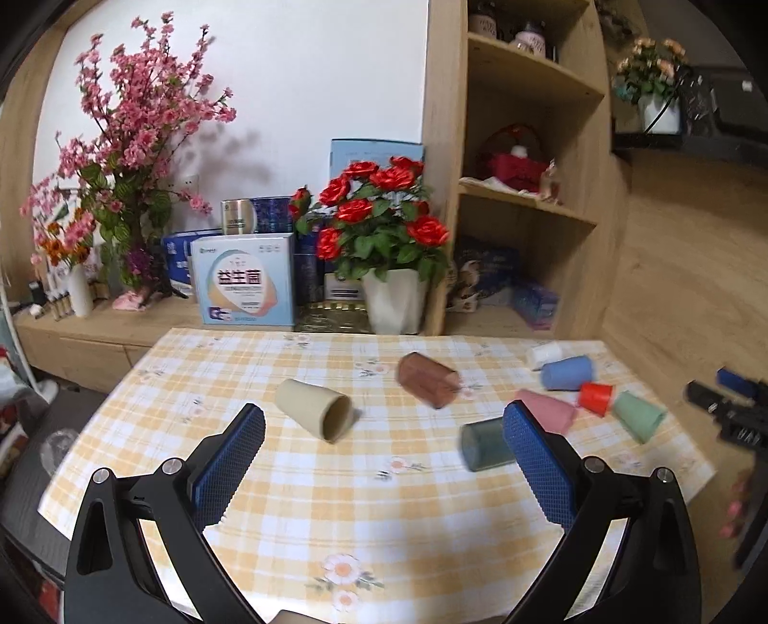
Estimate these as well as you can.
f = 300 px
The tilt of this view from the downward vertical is 66°.
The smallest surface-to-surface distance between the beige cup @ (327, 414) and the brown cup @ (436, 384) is 109 millimeters.
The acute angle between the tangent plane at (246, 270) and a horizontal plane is 89°.
